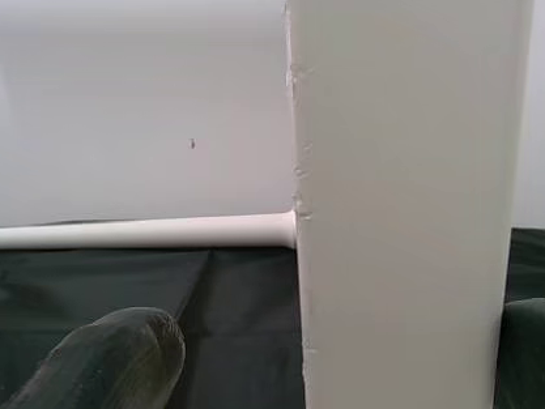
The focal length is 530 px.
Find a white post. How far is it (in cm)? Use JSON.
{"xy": [409, 59], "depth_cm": 7.5}
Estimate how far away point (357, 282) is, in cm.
8.6
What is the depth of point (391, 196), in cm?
8.2
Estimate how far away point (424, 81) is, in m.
0.076
